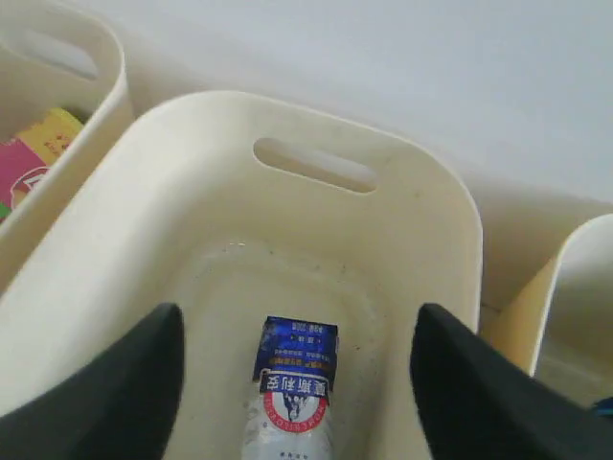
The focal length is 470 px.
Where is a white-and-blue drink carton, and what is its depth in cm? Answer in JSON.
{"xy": [294, 378], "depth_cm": 26.1}
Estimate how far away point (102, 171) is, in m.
0.21
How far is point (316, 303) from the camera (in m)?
0.34
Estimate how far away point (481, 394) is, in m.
0.08
